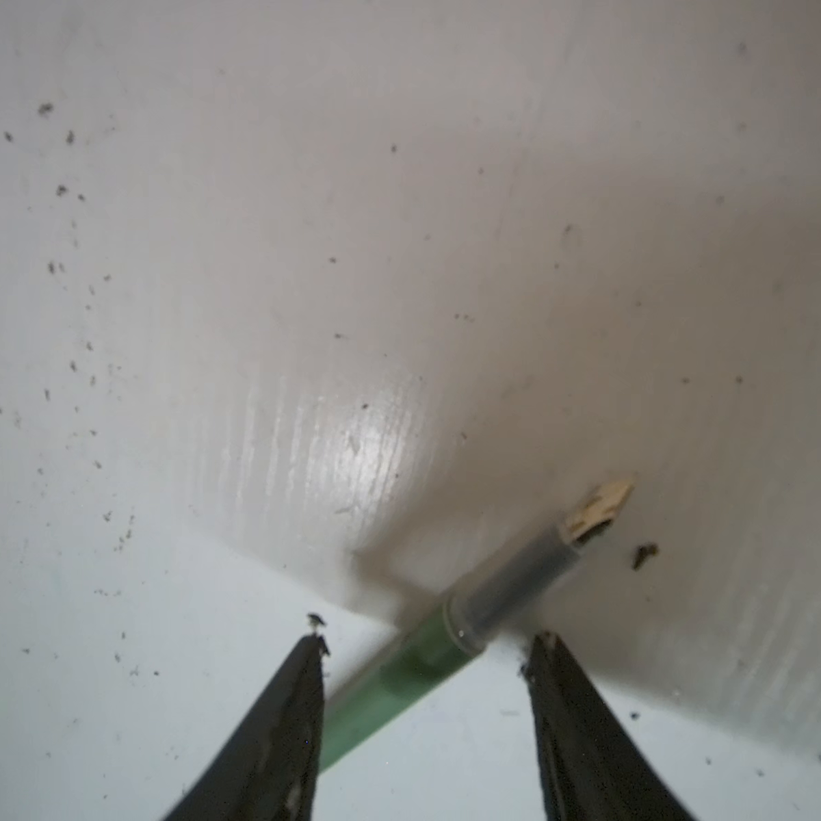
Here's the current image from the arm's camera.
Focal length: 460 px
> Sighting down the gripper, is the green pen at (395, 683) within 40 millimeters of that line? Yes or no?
Yes
